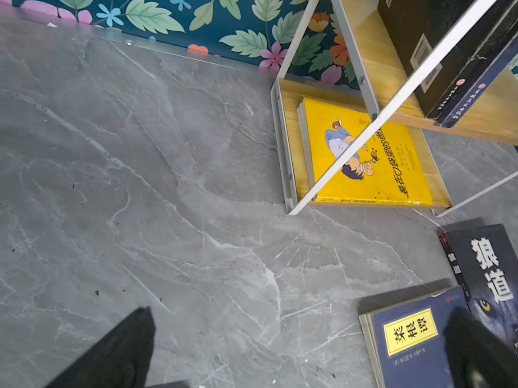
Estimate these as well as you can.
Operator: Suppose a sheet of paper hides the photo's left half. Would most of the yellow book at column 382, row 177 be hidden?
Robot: no
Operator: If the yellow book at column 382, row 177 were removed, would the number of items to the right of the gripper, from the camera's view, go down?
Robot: yes
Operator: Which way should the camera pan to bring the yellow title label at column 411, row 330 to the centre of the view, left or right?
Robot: right
